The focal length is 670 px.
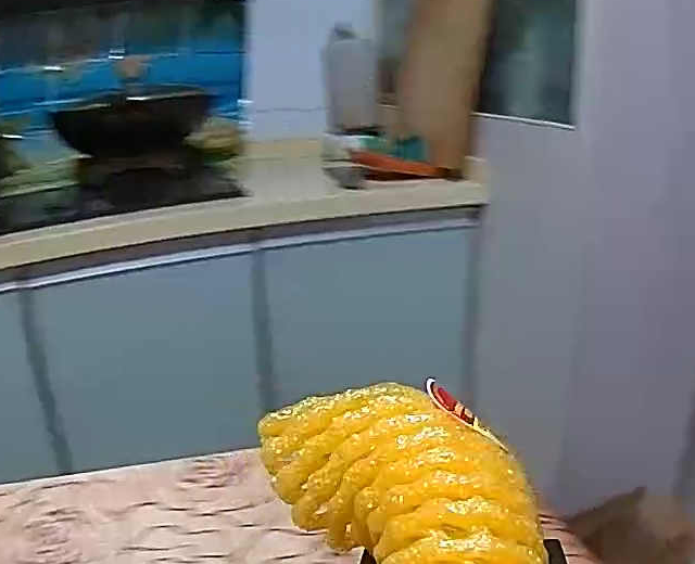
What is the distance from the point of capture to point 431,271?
1135 millimetres

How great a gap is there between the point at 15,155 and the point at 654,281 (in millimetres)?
1298

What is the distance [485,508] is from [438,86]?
1140 millimetres

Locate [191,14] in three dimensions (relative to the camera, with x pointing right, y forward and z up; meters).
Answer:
(-0.360, 1.394, 0.604)

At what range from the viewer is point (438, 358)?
1187 millimetres

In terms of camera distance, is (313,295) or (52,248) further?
(313,295)

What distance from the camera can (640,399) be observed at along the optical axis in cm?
102.8

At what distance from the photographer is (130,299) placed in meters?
0.970

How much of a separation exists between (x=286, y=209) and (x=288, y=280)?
111 mm

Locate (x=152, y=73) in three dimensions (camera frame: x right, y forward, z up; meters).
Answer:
(-0.440, 1.406, 0.473)

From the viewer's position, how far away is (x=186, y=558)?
0.402m

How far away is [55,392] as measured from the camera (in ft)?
3.150

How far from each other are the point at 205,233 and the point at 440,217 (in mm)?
386

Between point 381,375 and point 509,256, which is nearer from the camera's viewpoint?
point 509,256

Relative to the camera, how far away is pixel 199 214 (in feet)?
3.213

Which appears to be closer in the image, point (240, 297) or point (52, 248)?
point (52, 248)

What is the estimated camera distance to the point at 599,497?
1.073 m

